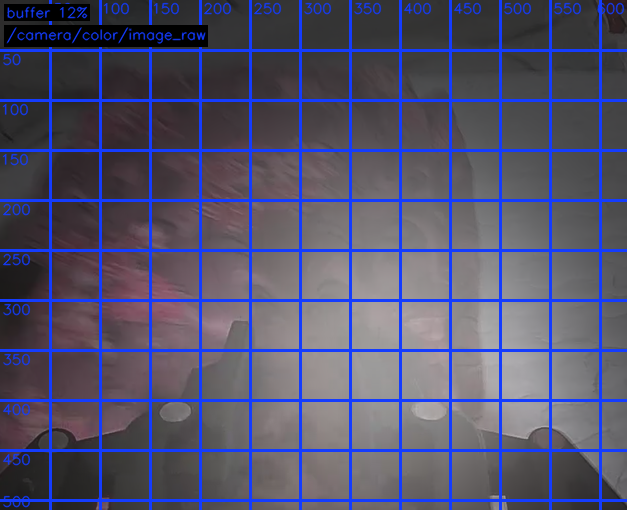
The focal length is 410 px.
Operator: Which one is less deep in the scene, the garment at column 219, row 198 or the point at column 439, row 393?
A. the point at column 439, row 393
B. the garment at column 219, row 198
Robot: A. the point at column 439, row 393
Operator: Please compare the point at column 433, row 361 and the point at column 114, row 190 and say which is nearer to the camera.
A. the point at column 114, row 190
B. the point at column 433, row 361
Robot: B. the point at column 433, row 361
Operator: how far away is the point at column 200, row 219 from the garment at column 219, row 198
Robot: 0.01 meters.
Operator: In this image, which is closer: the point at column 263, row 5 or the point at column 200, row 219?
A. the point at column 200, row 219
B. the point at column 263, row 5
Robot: A. the point at column 200, row 219
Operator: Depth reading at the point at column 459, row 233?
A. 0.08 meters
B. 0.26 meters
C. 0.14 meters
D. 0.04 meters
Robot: C. 0.14 meters
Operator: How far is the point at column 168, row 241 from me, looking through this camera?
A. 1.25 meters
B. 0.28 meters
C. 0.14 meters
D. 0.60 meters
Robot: C. 0.14 meters
